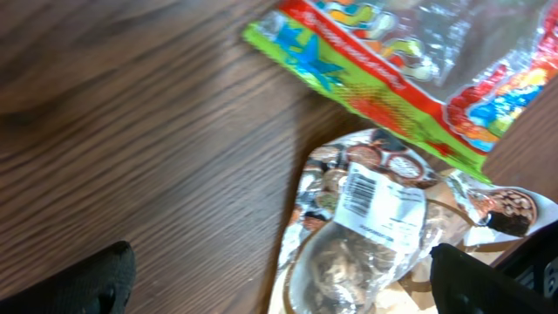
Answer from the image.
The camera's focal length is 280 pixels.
For someone behind the camera facing the same way, is the candy bag at column 438, row 66 on their left-hand side?
1. yes 2. no
-> 2
Would the candy bag at column 438, row 66 get closer to the centre if the camera's view shifted right?
1. no 2. yes
-> 2
